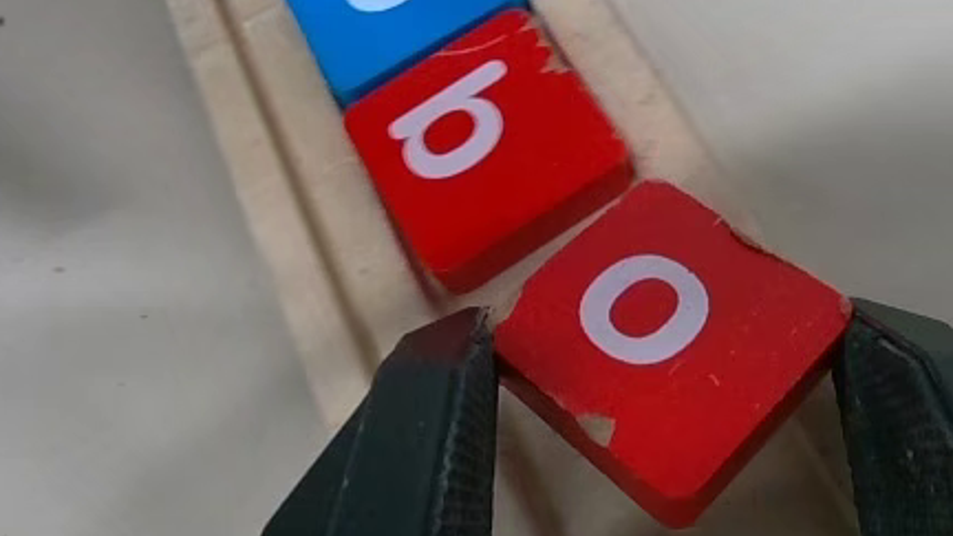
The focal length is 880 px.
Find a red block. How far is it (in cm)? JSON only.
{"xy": [488, 146], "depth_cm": 11.8}
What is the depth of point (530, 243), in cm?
11.6
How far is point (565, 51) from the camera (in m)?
0.135
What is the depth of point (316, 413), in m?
0.122
